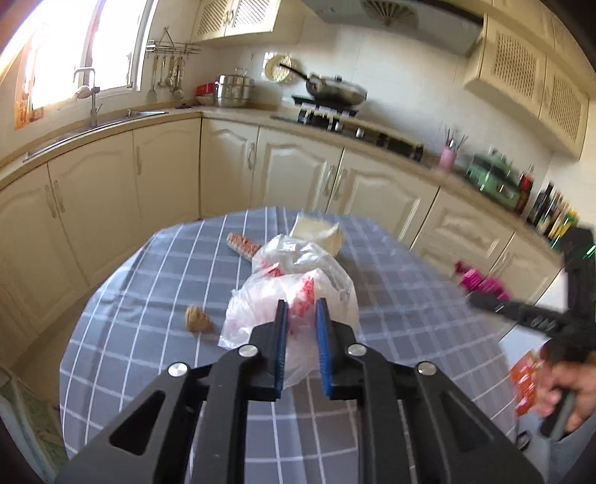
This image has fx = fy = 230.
### how far is the white plastic bag at (298, 293) from the small crumpled brown wad at (197, 318) in real life
In inches, please. No need to be exact.
5 inches

### how far is the surface at (114, 200) from the grey checked tablecloth at (157, 267) in real life
In inches, please. No need to be exact.
35 inches

### how far is the cream paper pack at (318, 232) from the surface at (320, 422) in real life
In inches, please. No need to be exact.
8 inches

### how far is the surface at (346, 259) from the surface at (137, 275) in real life
In inches, please. No need to be exact.
11 inches

### how far is the surface at (191, 128) from the surface at (423, 114) in real life
In inches, please. No need to be exact.
51 inches

### How far back from the lens is the grey checked tablecloth at (157, 267) in inches? No need to be exact.
10 inches

